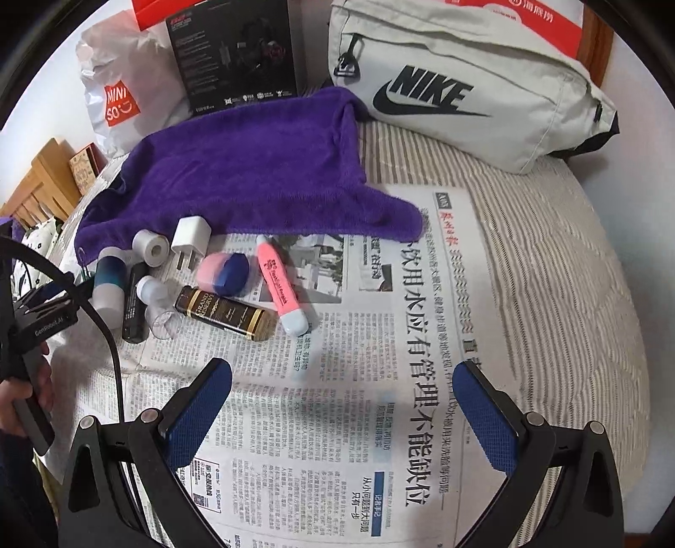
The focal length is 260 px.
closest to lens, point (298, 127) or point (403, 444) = point (403, 444)
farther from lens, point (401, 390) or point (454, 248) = point (454, 248)
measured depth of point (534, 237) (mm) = 206
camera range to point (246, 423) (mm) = 136
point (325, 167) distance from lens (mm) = 241
